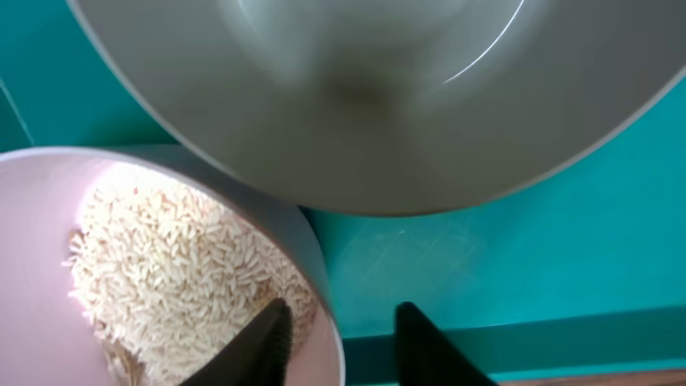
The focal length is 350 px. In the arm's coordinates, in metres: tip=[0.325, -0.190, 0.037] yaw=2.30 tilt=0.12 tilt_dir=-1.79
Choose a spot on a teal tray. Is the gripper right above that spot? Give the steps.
Teal tray: at (541, 272)
Spot straight below the gripper: (349, 244)
Offset right in the picture: about 0.073 m
Offset up in the picture: about -0.009 m
Picture right, in the arm's axes = (cos(yaw), sin(yaw)) = (cos(2.30), sin(2.30)) = (-0.666, 0.746)
Picture up, in the arm's axes = (-sin(yaw), cos(yaw)) = (-0.746, -0.666)
Move = offset right * picture right + offset up * picture up = 0.073 * (-0.666, 0.746) + (-0.009) * (-0.746, -0.666) = (-0.042, 0.060) m
New position = tip + move = (0.325, -0.190) + (-0.042, 0.060) = (0.283, -0.130) m
Length of the move = sqrt((-0.042)^2 + 0.060^2) = 0.073 m
Lined up (within 0.02 m)? 0.073 >= 0.02, so no
